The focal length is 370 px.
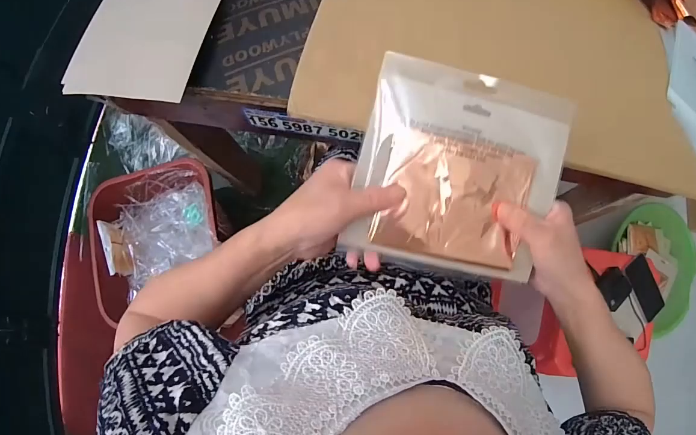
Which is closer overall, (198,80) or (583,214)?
(198,80)

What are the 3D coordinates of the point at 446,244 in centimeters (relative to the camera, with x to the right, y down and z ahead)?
(9.1, 2.6, 33.5)

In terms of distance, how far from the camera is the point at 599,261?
659 mm

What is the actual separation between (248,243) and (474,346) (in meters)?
0.21

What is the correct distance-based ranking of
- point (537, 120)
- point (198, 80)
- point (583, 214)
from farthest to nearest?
1. point (583, 214)
2. point (198, 80)
3. point (537, 120)

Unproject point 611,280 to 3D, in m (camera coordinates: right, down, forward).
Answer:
(0.542, 0.154, 0.626)

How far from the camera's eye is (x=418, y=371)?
245 mm

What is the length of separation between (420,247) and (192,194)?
2.390ft

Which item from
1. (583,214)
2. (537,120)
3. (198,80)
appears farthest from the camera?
(583,214)

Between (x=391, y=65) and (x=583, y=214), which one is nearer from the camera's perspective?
(x=391, y=65)

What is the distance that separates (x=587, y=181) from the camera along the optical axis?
65.0 cm

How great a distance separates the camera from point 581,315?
307 mm

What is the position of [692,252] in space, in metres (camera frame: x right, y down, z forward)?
(1.309, 0.198, 0.963)

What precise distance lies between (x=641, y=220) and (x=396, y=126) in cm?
130.2

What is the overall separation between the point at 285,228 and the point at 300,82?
0.15 meters

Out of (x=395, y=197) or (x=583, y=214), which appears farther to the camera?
(x=583, y=214)

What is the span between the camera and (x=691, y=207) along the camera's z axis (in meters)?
1.13

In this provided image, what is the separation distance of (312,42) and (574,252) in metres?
0.35

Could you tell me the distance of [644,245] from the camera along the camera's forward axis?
1.04m

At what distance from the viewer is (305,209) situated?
311mm

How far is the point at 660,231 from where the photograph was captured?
1.04 m

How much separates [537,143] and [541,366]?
0.56m

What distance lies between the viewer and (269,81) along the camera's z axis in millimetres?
370
